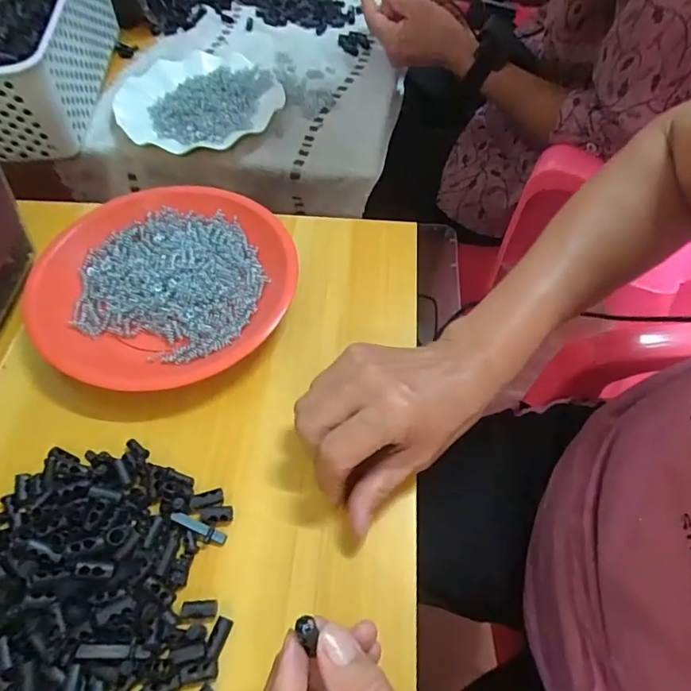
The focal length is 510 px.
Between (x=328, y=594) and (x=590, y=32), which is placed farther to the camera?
(x=590, y=32)

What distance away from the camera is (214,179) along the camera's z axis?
1.896 ft

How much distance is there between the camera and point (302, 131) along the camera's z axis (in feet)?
1.899

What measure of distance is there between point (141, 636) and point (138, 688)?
24mm

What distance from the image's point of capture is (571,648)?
12.46 inches

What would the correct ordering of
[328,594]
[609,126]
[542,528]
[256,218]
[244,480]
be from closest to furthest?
[328,594]
[244,480]
[542,528]
[256,218]
[609,126]

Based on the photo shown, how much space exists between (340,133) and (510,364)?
36.9 centimetres

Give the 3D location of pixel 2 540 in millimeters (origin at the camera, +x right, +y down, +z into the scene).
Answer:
(-193, 110, 288)

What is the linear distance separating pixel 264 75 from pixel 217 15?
21.0cm

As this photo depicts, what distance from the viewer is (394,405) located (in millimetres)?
284

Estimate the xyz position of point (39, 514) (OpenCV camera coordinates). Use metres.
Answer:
(-0.171, 0.094, 0.286)

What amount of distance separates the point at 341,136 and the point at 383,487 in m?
0.420

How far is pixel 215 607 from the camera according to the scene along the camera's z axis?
0.283m

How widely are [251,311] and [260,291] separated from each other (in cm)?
2.1

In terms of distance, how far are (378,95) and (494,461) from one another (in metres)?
0.450

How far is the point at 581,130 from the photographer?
542 mm

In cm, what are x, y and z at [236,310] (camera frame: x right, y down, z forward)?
(-8.3, -2.6, 39.0)

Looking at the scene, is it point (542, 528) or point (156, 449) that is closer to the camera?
point (156, 449)

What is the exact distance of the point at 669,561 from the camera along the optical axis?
23.7cm

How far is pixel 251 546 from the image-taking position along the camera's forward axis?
30.4 centimetres

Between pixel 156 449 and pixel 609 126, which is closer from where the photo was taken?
pixel 156 449

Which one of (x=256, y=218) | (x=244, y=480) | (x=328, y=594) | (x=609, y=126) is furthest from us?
(x=609, y=126)

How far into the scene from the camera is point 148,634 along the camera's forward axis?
267 millimetres
